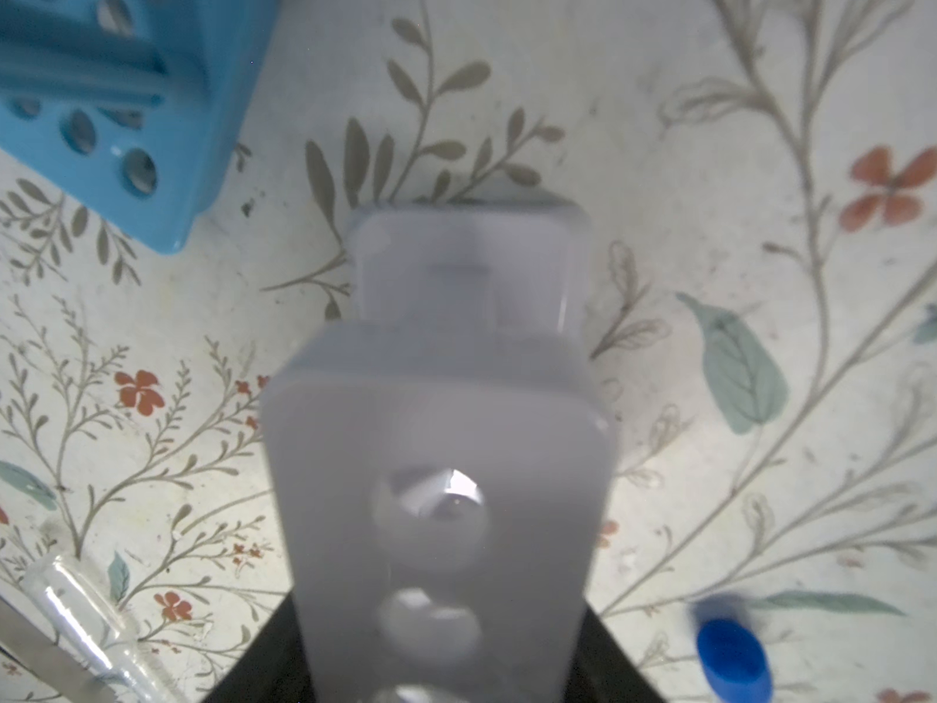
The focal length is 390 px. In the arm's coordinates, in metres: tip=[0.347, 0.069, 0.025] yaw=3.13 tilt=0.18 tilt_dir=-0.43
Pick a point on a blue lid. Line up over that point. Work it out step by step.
Blue lid: at (734, 662)
Where the gripper would land: (440, 512)
Error right in the picture ≈ 0.078 m
Error up in the picture ≈ -0.026 m
Picture right, in the arm's axes = (cos(yaw), sin(yaw)) = (cos(3.13), sin(3.13)) = (-1.000, 0.012)
Picture up, in the arm's axes = (-sin(yaw), cos(yaw)) = (-0.012, -1.000)
Move = error right × picture right + error up × picture up = 0.078 × (-1.000, 0.012) + (-0.026) × (-0.012, -1.000) = (-0.078, 0.027) m
Target = tip + move = (0.347, 0.069) + (-0.078, 0.027) = (0.269, 0.096) m
Distance to move = √((-0.078)² + 0.027²) = 0.083 m
Lined up to begin with (within 0.02 m)? 0.083 ≥ 0.02, so no
